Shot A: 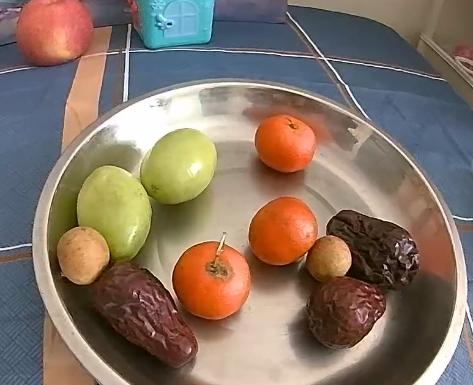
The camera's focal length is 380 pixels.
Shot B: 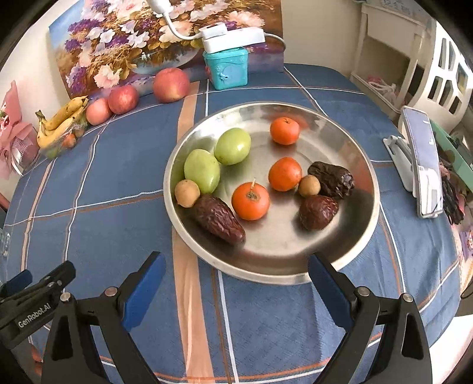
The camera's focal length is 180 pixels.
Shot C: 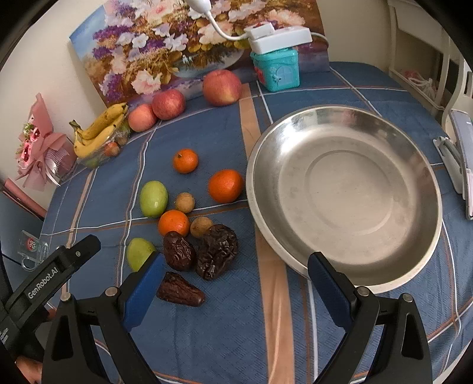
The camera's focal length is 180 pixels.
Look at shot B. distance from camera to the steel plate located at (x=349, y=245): 5.3 inches.
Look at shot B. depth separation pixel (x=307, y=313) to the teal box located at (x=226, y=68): 5.7 inches.
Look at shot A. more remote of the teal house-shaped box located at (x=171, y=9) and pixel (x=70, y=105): The teal house-shaped box located at (x=171, y=9).
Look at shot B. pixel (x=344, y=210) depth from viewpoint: 6.8 inches.
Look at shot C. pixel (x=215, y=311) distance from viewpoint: 6.2 inches.
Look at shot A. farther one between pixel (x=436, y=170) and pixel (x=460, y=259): Pixel (x=436, y=170).
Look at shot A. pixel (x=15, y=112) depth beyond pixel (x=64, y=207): 3.3 inches.
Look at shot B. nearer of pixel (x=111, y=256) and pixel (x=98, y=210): Pixel (x=111, y=256).
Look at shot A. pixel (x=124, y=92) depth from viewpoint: 11.2 inches.
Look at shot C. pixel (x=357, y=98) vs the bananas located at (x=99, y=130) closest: Pixel (x=357, y=98).
